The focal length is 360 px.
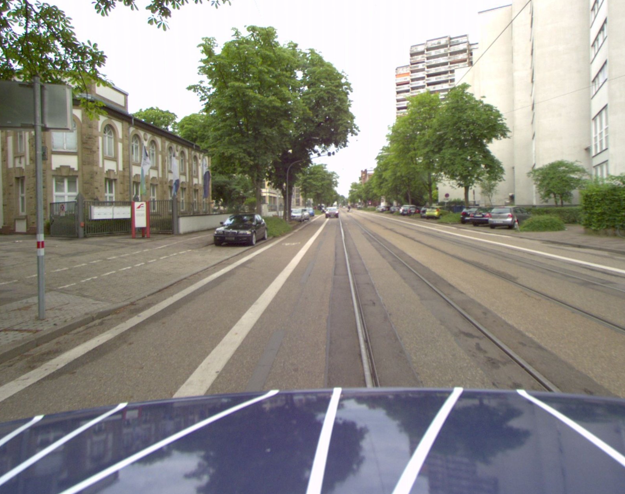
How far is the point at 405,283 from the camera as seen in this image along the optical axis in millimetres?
7423

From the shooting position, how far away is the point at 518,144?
34.1m

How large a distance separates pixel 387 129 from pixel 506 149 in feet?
48.1

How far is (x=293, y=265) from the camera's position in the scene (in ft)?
34.9

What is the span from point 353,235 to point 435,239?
4440 millimetres

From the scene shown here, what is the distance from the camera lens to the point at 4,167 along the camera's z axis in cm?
2273

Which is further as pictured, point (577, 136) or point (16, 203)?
point (577, 136)

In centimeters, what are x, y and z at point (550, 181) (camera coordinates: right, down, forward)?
(1810, -490, 2533)

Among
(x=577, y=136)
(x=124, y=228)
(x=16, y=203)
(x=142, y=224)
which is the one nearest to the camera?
(x=142, y=224)

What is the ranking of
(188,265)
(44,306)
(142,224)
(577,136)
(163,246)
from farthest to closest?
(577,136)
(142,224)
(163,246)
(188,265)
(44,306)

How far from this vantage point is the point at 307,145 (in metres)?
30.8

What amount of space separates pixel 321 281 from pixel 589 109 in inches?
1237

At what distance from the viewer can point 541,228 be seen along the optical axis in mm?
18678

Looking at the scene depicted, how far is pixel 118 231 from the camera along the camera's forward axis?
20.3 m

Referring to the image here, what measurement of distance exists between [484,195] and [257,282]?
42.0 m

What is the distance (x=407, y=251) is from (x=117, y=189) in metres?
20.7

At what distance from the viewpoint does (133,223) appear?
58.1 ft

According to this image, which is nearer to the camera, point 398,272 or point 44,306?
point 44,306

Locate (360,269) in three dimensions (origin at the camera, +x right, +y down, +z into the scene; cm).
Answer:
(129, 56, 917)

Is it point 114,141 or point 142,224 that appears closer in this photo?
point 142,224

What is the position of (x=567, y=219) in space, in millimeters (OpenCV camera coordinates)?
(17794, -1905, 23434)

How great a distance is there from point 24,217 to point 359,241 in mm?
19479

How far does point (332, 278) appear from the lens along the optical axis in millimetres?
8298
